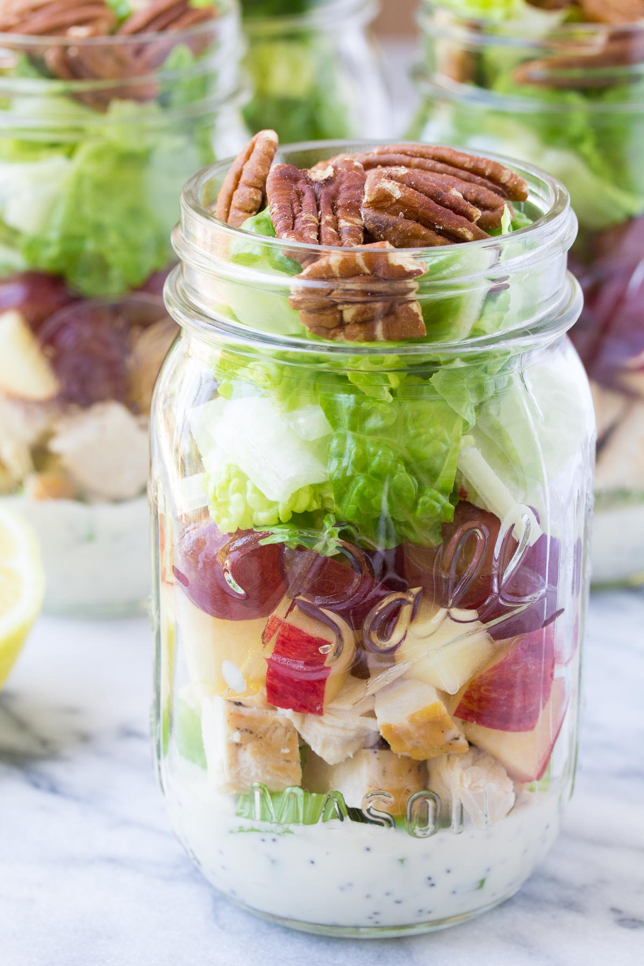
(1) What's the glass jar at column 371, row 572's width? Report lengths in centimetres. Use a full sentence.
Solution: A grasp on the glass jar at column 371, row 572 requires a jaw opening of about 7.7 centimeters.
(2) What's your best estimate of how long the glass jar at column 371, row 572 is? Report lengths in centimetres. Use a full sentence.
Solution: The real-world length of the glass jar at column 371, row 572 comes to approximately 14.0 centimeters.
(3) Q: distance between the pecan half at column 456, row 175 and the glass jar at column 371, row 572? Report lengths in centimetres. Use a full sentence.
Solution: From the pecan half at column 456, row 175 to the glass jar at column 371, row 572 it is 7.7 centimeters.
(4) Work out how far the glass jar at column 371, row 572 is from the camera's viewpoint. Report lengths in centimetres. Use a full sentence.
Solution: Measured from the camera, the glass jar at column 371, row 572 is 30.8 centimeters away.
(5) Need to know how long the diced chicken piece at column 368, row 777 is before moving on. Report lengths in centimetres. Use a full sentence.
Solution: End to end, the diced chicken piece at column 368, row 777 spans about 2.2 centimeters.
